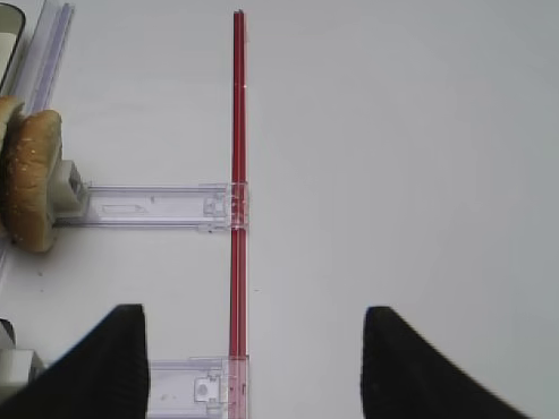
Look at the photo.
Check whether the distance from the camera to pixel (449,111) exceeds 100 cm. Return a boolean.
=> False
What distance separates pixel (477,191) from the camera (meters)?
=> 0.431 m from the camera.
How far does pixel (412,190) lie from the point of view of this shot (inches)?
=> The depth is 16.8 in.
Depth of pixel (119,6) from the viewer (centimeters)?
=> 52.7 cm.
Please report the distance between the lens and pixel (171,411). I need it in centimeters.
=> Roughly 32.4 cm.
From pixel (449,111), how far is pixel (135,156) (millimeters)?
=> They're about 265 mm apart.
